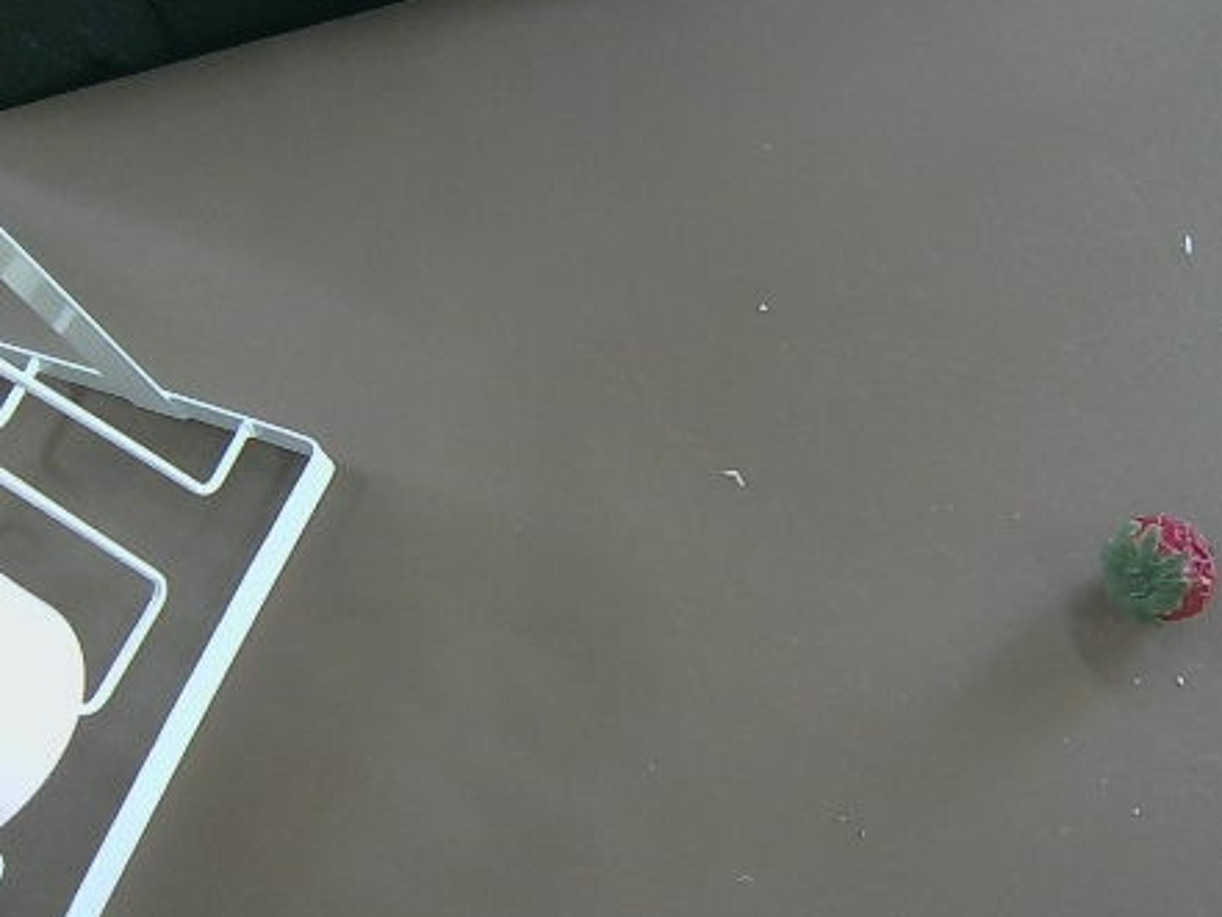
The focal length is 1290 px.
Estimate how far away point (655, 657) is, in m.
0.385
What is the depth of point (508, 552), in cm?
39.9
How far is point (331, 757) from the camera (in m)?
0.375
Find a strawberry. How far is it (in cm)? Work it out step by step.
Location: (1159, 561)
Edge pixels: (1104, 569), (1215, 569)
Size in pixels = 1215 - 1104 = 111 px
Actual size ≈ 3.1 cm
Depth = focal length * actual size / size in pixels = 1290 * 3.1 / 111 = 36.0 cm
